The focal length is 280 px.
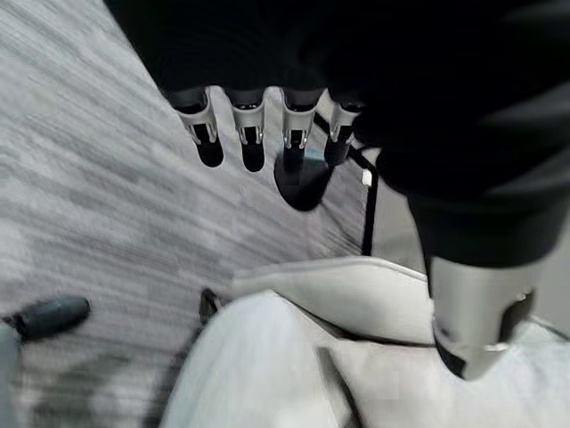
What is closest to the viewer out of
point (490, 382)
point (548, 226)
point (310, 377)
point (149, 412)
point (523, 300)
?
point (548, 226)

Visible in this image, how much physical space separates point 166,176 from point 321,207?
60.2 centimetres

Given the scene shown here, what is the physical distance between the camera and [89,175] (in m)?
0.64

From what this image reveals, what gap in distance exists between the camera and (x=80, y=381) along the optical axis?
56.2cm

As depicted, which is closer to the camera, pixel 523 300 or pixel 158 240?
pixel 523 300

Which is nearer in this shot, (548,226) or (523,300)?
(548,226)

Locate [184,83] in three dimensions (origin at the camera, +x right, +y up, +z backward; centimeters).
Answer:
(-3.1, 4.4, -8.3)

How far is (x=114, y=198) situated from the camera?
66.4 cm

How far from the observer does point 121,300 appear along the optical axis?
63.1cm

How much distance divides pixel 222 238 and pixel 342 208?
60.3cm

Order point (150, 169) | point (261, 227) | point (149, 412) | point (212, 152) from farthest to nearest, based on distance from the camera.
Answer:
1. point (261, 227)
2. point (150, 169)
3. point (149, 412)
4. point (212, 152)

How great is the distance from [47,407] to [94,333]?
14.6 cm

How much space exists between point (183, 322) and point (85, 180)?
0.41 metres

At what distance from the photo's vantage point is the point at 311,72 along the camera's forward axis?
2.75 inches

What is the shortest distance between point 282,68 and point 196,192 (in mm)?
779

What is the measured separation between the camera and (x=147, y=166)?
2.392 ft

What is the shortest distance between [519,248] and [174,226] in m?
0.76

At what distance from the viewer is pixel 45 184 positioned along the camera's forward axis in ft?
1.93

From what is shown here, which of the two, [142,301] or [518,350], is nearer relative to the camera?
[518,350]

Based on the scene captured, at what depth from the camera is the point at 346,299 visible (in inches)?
16.89

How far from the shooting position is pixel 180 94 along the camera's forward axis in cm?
10.0

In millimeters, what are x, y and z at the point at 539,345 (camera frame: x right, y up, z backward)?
(307, -144, -334)

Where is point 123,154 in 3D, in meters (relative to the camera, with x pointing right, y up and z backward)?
(-0.417, 0.186, -0.700)
